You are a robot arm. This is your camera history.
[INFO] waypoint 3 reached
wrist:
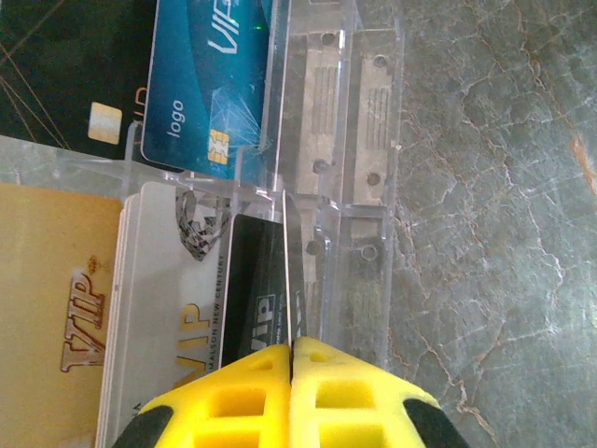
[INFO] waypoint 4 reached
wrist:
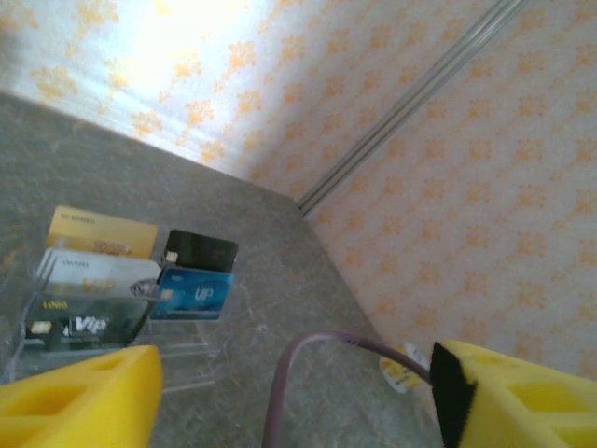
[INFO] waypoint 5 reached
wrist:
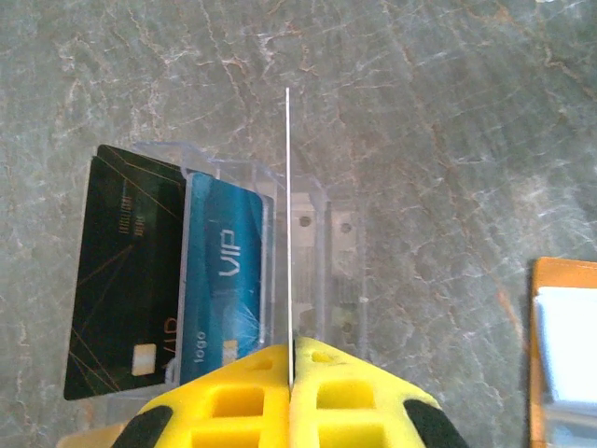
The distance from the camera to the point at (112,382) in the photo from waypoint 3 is 9.7cm.
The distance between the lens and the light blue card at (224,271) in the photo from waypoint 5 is 16.0cm.
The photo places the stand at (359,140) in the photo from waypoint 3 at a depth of 18.7cm.
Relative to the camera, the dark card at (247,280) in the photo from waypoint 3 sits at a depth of 12.3cm.
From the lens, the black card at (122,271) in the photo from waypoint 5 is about 13.7cm away.
